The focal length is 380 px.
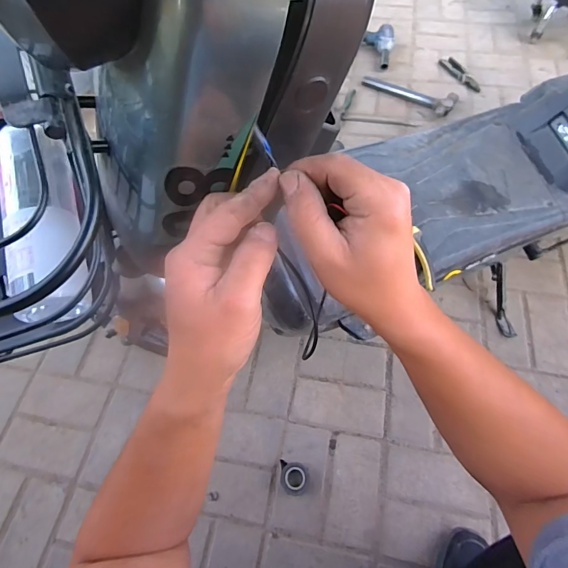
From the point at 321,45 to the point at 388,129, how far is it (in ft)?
3.711

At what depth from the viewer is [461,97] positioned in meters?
1.239

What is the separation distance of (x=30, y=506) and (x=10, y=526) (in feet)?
0.138

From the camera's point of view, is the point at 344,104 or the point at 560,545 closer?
the point at 560,545

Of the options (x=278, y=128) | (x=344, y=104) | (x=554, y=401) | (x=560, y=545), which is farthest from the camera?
(x=344, y=104)

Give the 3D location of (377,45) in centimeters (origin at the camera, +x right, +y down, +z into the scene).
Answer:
(33.3, -84.7, 134.9)

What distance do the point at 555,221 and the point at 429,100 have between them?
2.344 feet

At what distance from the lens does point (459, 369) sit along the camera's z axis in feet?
0.882

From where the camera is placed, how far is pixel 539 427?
0.277m

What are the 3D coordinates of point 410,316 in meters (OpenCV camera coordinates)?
(0.083, 0.022, 0.250)

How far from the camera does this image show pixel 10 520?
2.389 feet

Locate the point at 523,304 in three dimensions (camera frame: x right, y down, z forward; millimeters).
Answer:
(560, 48, 888)

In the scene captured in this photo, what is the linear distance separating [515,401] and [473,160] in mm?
530

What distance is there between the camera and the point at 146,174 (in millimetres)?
258

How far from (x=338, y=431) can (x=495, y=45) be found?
1.433 metres

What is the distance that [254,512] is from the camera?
719mm

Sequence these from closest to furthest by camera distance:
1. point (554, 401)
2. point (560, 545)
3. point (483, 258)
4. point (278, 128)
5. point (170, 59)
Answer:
point (170, 59)
point (278, 128)
point (560, 545)
point (483, 258)
point (554, 401)

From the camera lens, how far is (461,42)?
134.3 cm

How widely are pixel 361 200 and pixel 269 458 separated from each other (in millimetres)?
681

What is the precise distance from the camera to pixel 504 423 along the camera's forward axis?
10.72 inches

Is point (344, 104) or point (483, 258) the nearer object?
point (483, 258)

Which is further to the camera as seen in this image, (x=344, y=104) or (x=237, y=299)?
(x=344, y=104)

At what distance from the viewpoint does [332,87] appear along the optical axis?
0.223 metres
